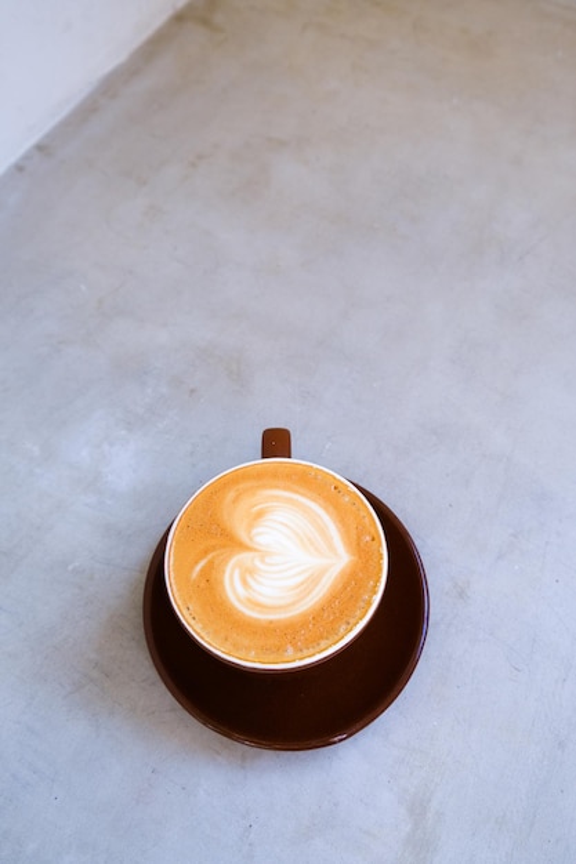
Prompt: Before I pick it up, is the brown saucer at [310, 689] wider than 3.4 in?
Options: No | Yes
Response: Yes

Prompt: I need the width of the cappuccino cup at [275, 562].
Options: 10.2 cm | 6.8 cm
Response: 10.2 cm

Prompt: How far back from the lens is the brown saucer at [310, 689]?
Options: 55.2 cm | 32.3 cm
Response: 55.2 cm

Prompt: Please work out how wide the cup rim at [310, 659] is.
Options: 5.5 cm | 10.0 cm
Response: 10.0 cm

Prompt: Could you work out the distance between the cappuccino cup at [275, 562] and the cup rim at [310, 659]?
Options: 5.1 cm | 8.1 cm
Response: 5.1 cm

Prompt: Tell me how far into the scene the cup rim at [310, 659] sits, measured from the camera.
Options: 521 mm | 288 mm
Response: 521 mm

